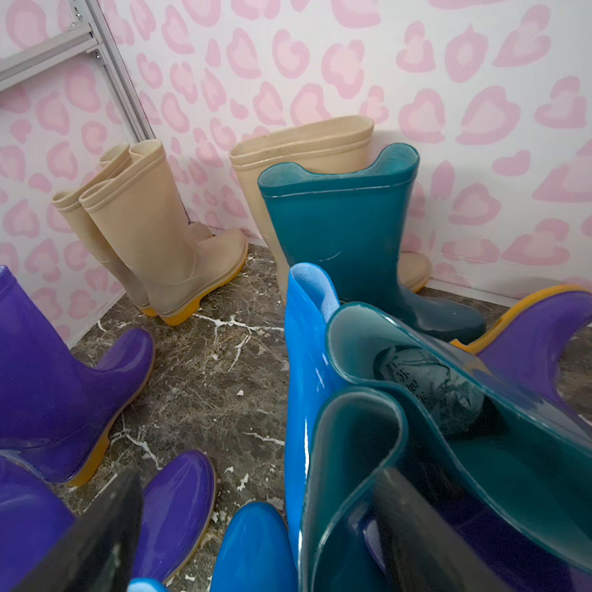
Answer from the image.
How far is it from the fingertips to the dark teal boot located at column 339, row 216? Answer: 29.3 cm.
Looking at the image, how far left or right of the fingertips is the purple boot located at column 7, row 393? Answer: 27.4 cm left.
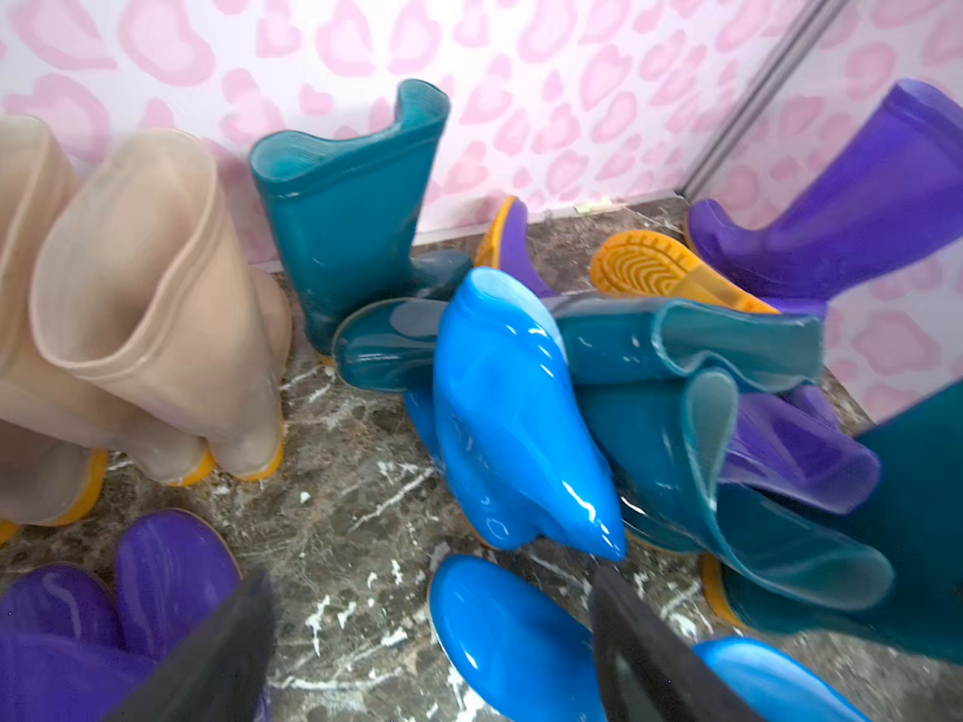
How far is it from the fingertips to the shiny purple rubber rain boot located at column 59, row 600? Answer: 39.2 cm.
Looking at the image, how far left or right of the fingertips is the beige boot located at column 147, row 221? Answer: 18.7 cm left.
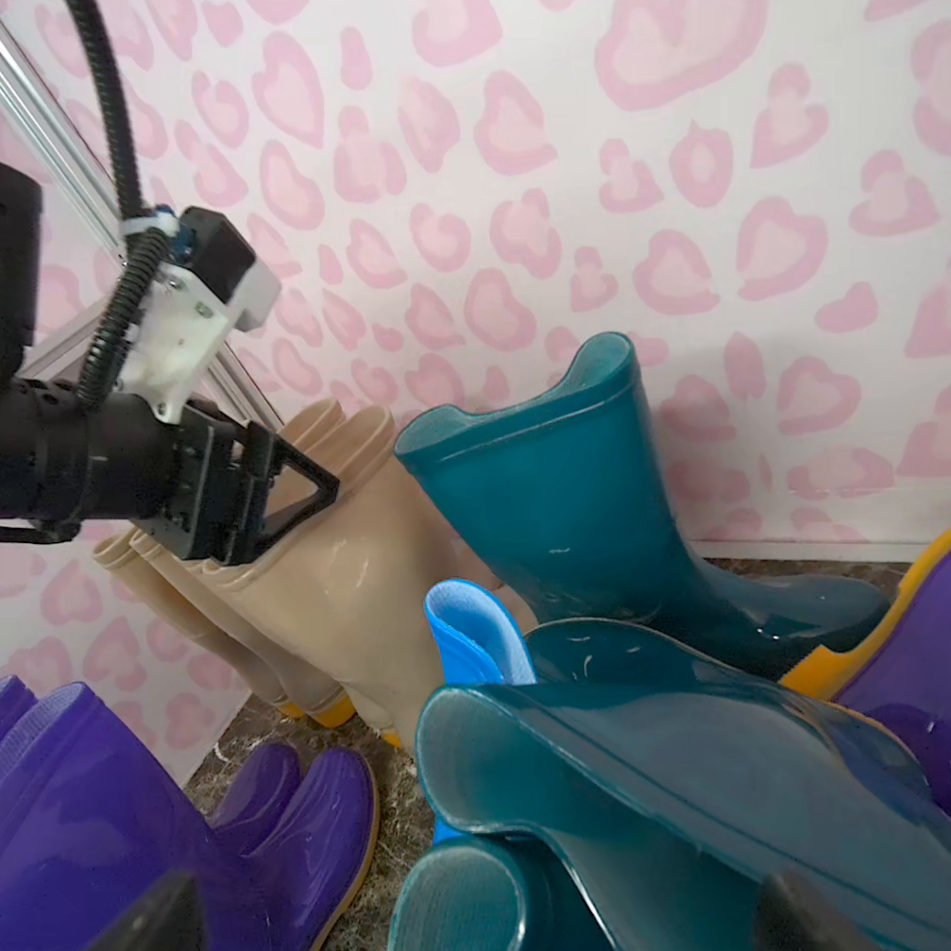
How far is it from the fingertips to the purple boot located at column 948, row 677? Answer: 36.9 cm.
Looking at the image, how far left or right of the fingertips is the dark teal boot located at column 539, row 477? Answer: 3.7 cm right.
